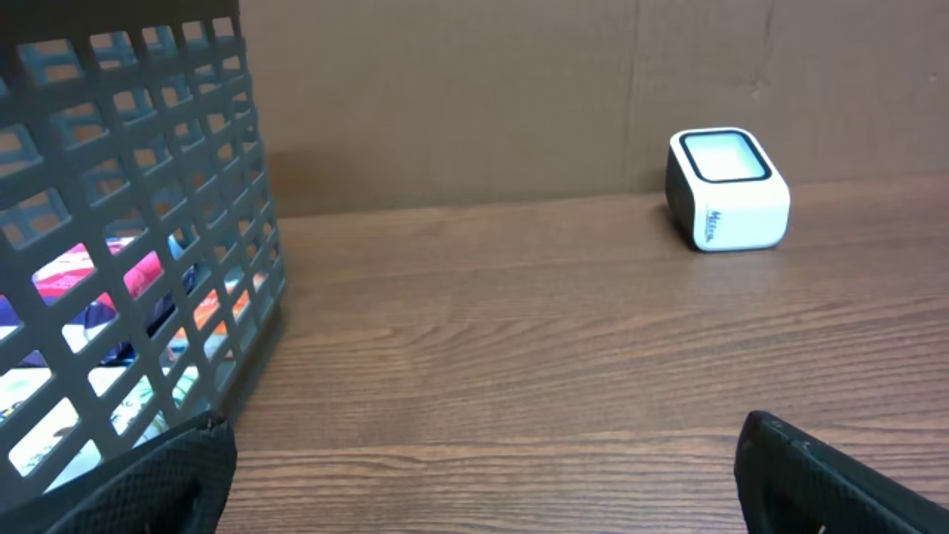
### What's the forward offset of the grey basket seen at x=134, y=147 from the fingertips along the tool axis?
15.3 cm from the fingertips.

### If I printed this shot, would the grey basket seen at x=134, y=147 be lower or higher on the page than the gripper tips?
In the shot, the grey basket seen at x=134, y=147 appears higher than the gripper tips.

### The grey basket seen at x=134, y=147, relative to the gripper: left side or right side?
For the grey basket seen at x=134, y=147, it's left.

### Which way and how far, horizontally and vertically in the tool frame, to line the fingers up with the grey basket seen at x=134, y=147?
Go 15.8 cm left and 2.5 cm up.

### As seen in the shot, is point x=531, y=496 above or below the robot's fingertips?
In the shot, point x=531, y=496 is below the robot's fingertips.

